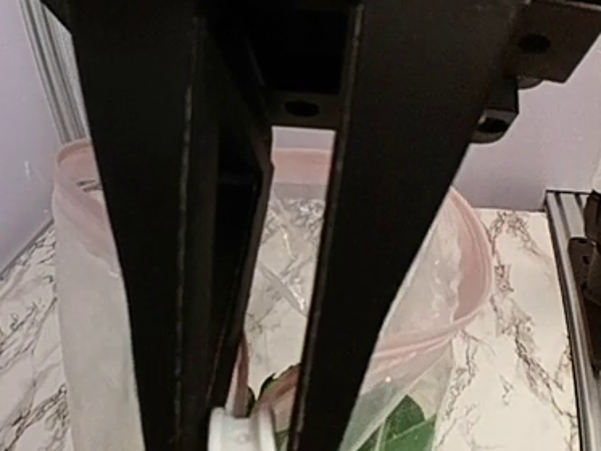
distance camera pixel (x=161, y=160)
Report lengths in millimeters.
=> approximately 64 mm
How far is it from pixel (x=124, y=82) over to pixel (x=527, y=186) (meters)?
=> approximately 0.733 m
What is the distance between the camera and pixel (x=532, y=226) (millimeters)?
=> approximately 649 mm
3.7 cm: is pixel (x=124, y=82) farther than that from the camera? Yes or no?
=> yes
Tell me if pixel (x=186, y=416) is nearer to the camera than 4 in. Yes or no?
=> yes
